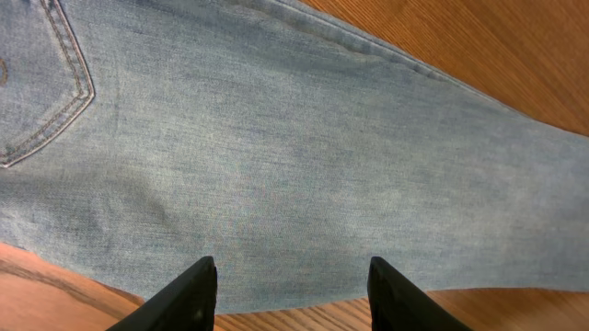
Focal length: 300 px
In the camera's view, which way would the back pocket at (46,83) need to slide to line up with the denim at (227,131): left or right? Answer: Right.
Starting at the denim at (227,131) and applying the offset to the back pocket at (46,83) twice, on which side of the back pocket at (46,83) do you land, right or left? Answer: Left.
